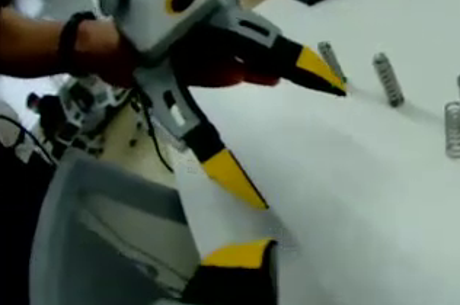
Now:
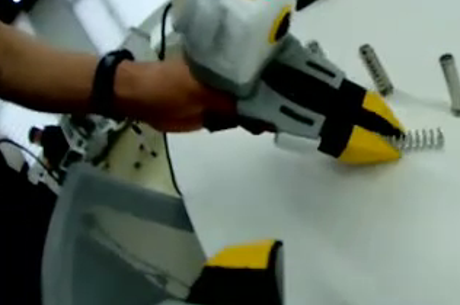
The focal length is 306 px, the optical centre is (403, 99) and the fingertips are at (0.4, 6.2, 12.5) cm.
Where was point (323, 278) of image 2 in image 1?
[318, 279]
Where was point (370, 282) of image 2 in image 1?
[367, 285]
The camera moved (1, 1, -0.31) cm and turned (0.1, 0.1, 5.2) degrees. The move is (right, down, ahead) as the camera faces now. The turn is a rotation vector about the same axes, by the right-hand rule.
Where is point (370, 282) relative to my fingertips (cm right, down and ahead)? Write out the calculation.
Match in image 1: (367, 285)
Lens distortion: too large to triangulate
Estimated depth ≈ 17.7 cm
Right of the camera ≈ -2.2 cm
Down from the camera ≈ 12.2 cm
From the fingertips = (right, down, depth) - fingertips = (-2.2, 12.2, 17.7) - (0.4, 6.2, 12.5) = (-2.6, 6.0, 5.2) cm
Would closing now pinch that exact spot? no
